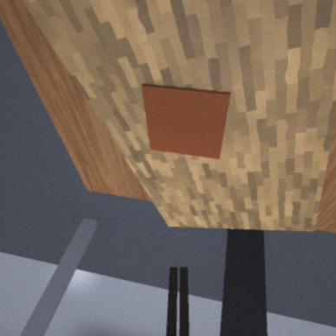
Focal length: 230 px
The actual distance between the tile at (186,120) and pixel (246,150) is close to 0.10 metres.
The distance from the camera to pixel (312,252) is 2.13 metres.
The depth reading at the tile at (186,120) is 0.30 metres.
